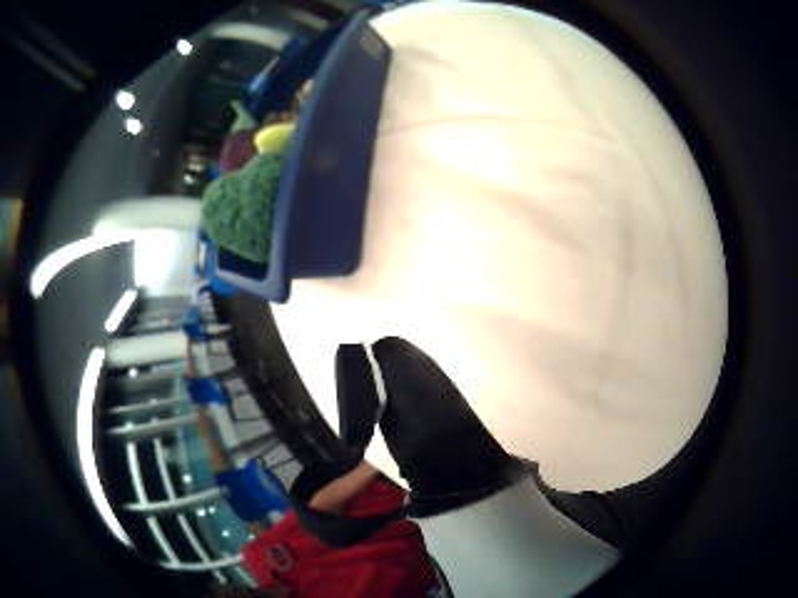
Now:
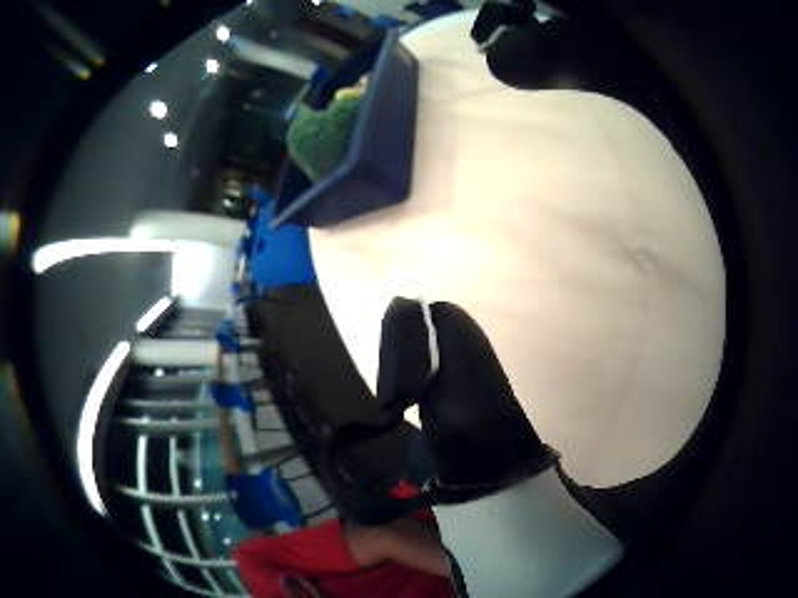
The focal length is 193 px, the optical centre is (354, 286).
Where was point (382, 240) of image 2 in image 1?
[331, 305]
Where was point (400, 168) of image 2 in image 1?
[348, 239]
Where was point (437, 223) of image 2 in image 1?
[385, 309]
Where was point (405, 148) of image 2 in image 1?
[356, 206]
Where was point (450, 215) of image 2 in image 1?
[399, 305]
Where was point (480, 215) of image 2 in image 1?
[430, 317]
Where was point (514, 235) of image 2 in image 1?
[461, 349]
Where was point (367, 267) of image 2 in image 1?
[318, 327]
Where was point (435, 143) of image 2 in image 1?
[395, 200]
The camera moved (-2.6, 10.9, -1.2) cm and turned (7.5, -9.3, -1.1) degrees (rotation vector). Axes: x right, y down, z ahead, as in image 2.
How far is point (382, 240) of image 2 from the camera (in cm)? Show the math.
Match in image 1: (331, 305)
Lens distortion: small
With the camera's turn undone = (331, 305) rotated by (-7.5, 9.3, 1.1) degrees = (362, 331)
Parallax in y = 331 - 240 = 91 px
Pixels from centre = 331 - 286 = 45 px
Depth = (focal length * move down - pixels from centre * move ahead) / parallax = (193 * 10.9 - 45 * (-1.2)) / 91 = (2103.7 - (-54)) / 91 = 2157.7 / 91 = 23.7 cm
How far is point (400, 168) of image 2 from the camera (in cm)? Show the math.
Match in image 1: (348, 239)
Lens distortion: too large to triangulate
Depth ≈ 18.7 cm
